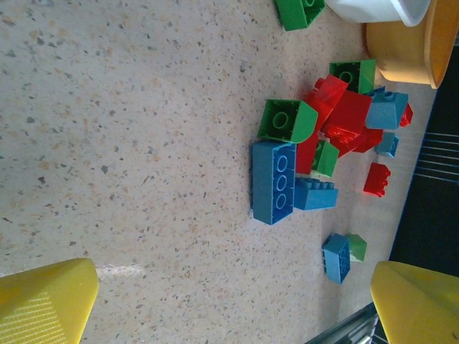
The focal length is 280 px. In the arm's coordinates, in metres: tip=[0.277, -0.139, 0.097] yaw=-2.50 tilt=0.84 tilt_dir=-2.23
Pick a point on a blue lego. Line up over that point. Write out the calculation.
Blue lego: pixel (273, 181)
Going straight down, the gripper lands at: (116, 205)
Error right in the image ~ 0.114 m
Error up in the image ~ -0.008 m (measured parallel to the ground, though from here the point appears above the landing spot)
Image right, in the arm's axes = (cos(yaw), sin(yaw)) = (cos(-2.50), sin(-2.50)) = (-0.801, -0.598)
Image up, in the arm's axes = (-sin(yaw), cos(yaw)) = (0.598, -0.801)
Move = error right * image right + error up * image up = 0.114 * (-0.801, -0.598) + (-0.008) * (0.598, -0.801) = (-0.096, -0.062) m
Target = tip + move = (0.277, -0.139) + (-0.096, -0.062) = (0.181, -0.201) m
Length of the move = sqrt((-0.096)**2 + (-0.062)**2) = 0.114 m
Lined up before the move (within 0.02 m)? 0.114 >= 0.02, so no
